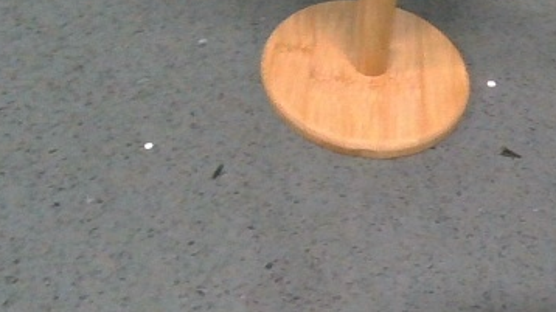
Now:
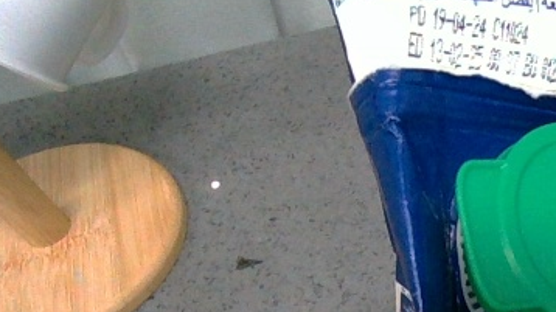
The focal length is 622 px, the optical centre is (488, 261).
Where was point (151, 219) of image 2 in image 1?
[448, 89]
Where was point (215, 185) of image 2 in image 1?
[491, 84]
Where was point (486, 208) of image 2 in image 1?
moved
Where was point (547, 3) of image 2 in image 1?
moved
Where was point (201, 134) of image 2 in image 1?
[484, 40]
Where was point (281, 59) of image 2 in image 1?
[554, 8]
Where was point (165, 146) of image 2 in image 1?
[455, 37]
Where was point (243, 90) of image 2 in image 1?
[521, 19]
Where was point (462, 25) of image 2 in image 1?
moved
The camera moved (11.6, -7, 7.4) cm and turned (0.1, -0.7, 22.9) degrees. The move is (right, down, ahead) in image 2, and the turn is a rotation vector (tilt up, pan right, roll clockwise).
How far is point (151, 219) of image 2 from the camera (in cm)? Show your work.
Same point in image 1: (448, 89)
Lens distortion: small
Corrected for the turn = (448, 89) rotated by (-0.1, 0.7, -22.9) degrees = (392, 118)
Parallax in x = 392 − 151 = 241 px
Pixels from centre = 392 − 488 = -96 px
Depth = (focal length × move right − pixels from centre × move ahead) / parallax = (622 × 11.6 − (-96) × 7.4) / 241 = (7215.2 − (-710.4)) / 241 = 7925.6 / 241 = 32.9 cm
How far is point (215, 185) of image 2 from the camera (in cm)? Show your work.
Same point in image 1: (491, 84)
Lens distortion: small
Corrected for the turn = (491, 84) rotated by (-0.1, 0.7, -22.9) degrees = (430, 97)
Parallax in x = 430 − 215 = 215 px
Pixels from centre = 430 − 488 = -58 px
Depth = (focal length × move right − pixels from centre × move ahead) / parallax = (622 × 11.6 − (-58) × 7.4) / 215 = (7215.2 − (-429.2)) / 215 = 7644.4 / 215 = 35.6 cm
